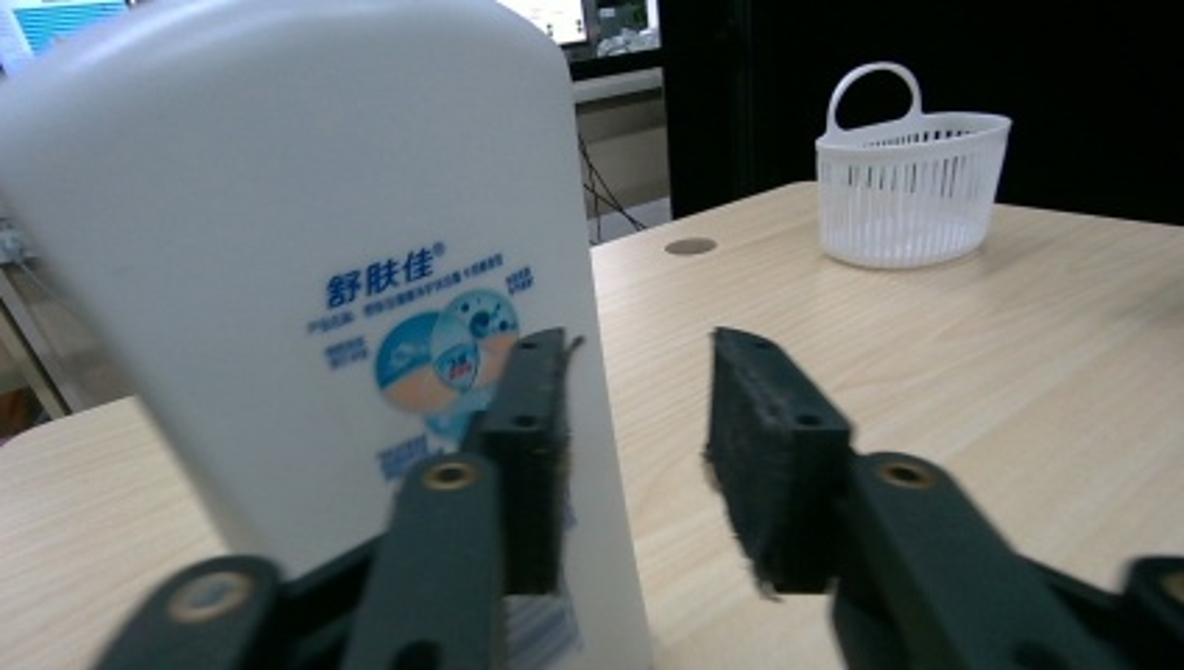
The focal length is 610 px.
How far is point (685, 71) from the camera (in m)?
1.447
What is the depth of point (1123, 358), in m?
0.325
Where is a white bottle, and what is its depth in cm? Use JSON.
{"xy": [289, 163], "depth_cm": 9.0}
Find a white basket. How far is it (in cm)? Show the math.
Location: (911, 168)
Edges: (820, 151), (994, 190)
Apparent size = √((994 - 820)² + (190 - 151)²) = 178 px
Real size ≈ 12.6 cm
Depth = focal length · real size / apparent size = 610 · 12.6 / 178 = 43.2 cm
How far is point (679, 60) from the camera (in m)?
1.354
